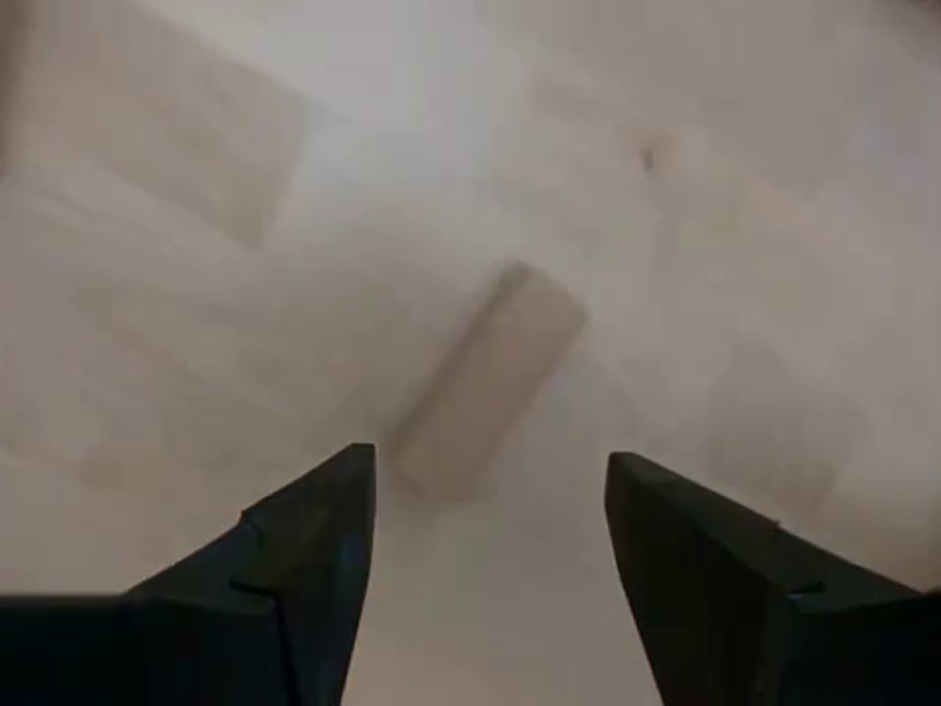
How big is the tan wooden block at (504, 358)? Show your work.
Physical size ≈ 8.2 cm
Edges: (418, 489), (555, 283)
Size in the image = √((555 - 418)² + (489 - 283)²) = 247 px
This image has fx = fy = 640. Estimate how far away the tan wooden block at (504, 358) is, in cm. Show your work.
Distance from the camera = focal length × physical size / size in the image = 640 × 8.2 / 247 = 21.2 cm
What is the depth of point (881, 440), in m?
0.222
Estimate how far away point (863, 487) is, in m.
0.224
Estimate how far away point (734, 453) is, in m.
0.219
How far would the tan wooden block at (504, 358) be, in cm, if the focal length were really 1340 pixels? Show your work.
Distance from the camera = focal length × physical size / size in the image = 1340 × 8.2 / 247 = 44.5 cm
